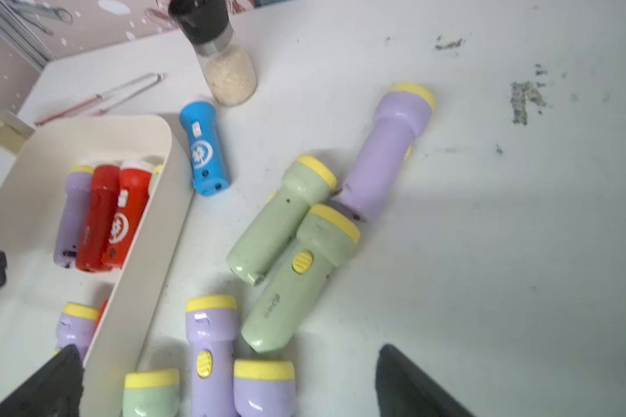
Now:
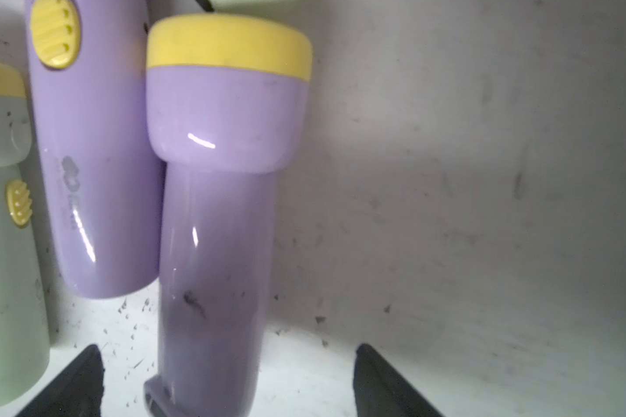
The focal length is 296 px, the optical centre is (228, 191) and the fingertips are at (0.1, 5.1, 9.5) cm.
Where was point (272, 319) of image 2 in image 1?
out of view
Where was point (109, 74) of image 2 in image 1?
[221, 378]
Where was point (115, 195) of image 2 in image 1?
out of view
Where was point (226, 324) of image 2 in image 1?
out of view
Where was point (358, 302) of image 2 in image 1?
out of view
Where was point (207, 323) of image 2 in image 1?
out of view
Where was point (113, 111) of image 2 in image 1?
[222, 393]
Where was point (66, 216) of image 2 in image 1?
out of view
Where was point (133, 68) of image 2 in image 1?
[229, 374]
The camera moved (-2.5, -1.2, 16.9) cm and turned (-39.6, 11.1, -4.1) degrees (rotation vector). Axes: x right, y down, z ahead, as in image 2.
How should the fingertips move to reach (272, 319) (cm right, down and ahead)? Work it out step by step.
In image 1: out of view, so can't triangulate
Depth ~ 12.2 cm
Right of the camera ~ 1.8 cm
Down from the camera ~ 4.9 cm
Offset = (right, down, depth) - fingertips = (1.8, 4.9, 12.2) - (0.1, 5.1, 9.5) = (1.7, -0.2, 2.7) cm
Between the fingers? no
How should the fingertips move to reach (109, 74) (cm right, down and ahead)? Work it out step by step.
In image 1: (221, 378)
Lens distortion: small, but non-square pixels can throw off triangulation
Depth ~ 8.0 cm
Right of the camera ~ -3.2 cm
Down from the camera ~ -3.0 cm
Offset = (right, down, depth) - fingertips = (-3.2, -3.0, 8.0) - (0.1, 5.1, 9.5) = (-3.3, -8.1, -1.5) cm
Between the fingers? no
